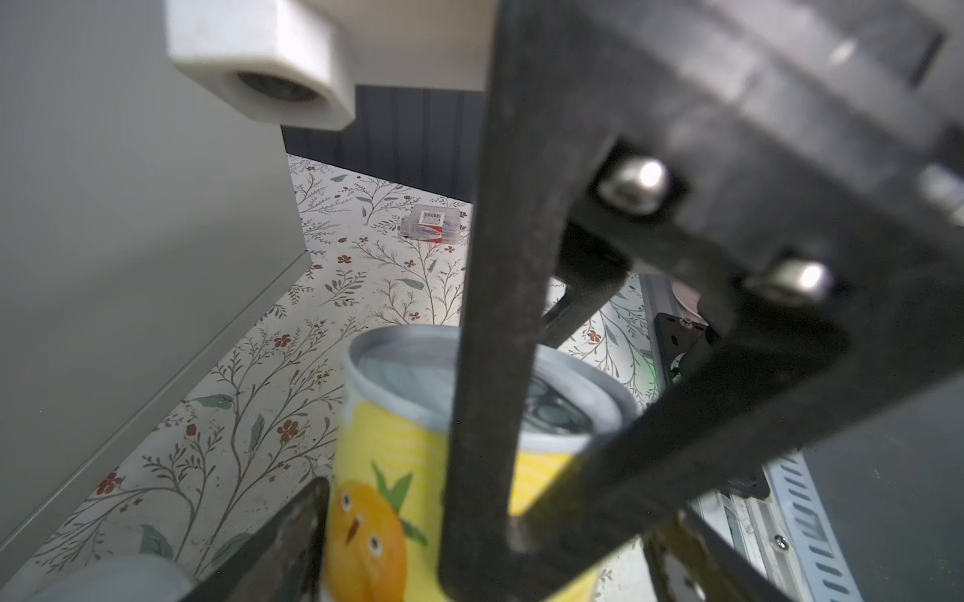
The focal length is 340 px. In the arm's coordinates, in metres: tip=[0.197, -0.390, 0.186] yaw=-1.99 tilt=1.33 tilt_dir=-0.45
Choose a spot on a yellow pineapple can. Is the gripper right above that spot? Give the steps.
Yellow pineapple can: pixel (383, 534)
Where the gripper would land: below the picture
Gap right in the picture ≈ -0.022 m
Gap up in the picture ≈ -0.016 m, ignoring height (the point only appears above the landing spot because of the viewpoint)
Picture right, in the arm's axes = (cos(yaw), sin(yaw)) = (cos(-1.99), sin(-1.99)) = (-0.407, -0.913)
Picture up, in the arm's axes = (-sin(yaw), cos(yaw)) = (0.913, -0.407)
Move = gap right × picture right + gap up × picture up = -0.022 × (-0.407, -0.913) + (-0.016) × (0.913, -0.407) = (-0.006, 0.027) m
Target = tip + move = (0.197, -0.390) + (-0.006, 0.027) = (0.191, -0.363) m
Length of the move = √((-0.006)² + 0.027²) = 0.028 m
Lined up (within 0.02 m)? 0.028 ≥ 0.02, so no
